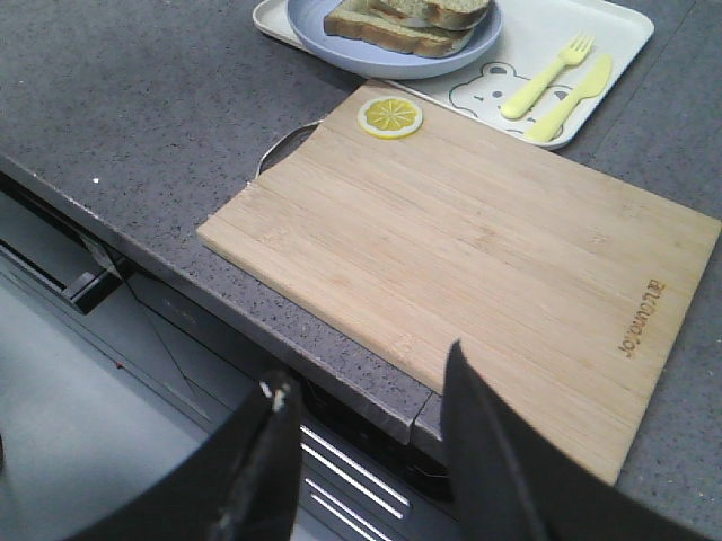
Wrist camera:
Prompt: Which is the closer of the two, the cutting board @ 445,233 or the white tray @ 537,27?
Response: The cutting board.

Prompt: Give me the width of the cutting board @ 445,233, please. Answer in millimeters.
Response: About 326 millimeters.

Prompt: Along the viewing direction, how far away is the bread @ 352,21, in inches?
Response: About 22.4 inches.

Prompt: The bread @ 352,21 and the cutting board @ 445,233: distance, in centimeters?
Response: About 27.5 centimeters.

